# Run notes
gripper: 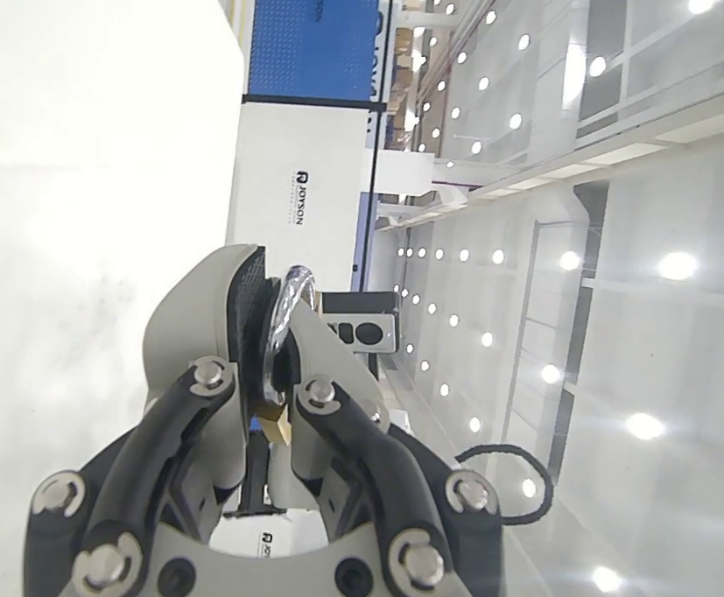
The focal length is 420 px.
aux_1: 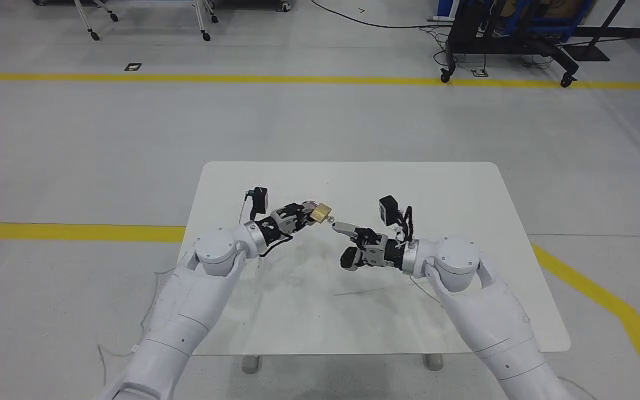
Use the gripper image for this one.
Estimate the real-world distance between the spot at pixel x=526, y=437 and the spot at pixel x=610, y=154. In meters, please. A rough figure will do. 4.5 metres.
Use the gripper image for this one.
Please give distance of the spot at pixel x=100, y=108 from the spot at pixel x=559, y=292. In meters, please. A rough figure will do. 7.9 metres.
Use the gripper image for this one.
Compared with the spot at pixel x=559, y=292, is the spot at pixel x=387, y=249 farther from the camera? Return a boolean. True
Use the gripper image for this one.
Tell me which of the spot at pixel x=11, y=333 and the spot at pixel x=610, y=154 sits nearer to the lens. The spot at pixel x=11, y=333.
